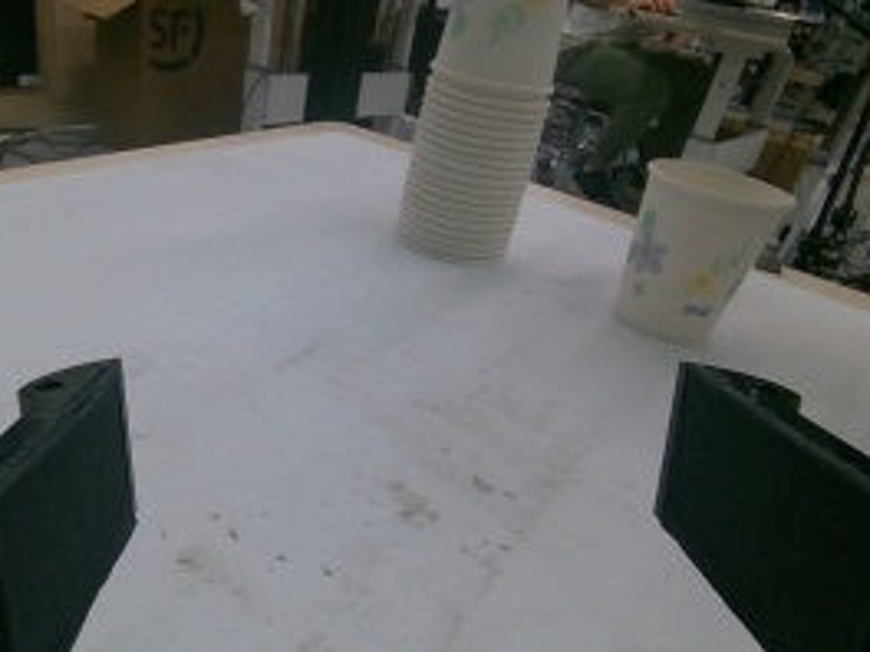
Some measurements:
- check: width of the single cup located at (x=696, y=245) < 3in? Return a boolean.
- true
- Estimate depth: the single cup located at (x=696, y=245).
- 13.9in
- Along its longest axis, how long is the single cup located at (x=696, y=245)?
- 3.8in
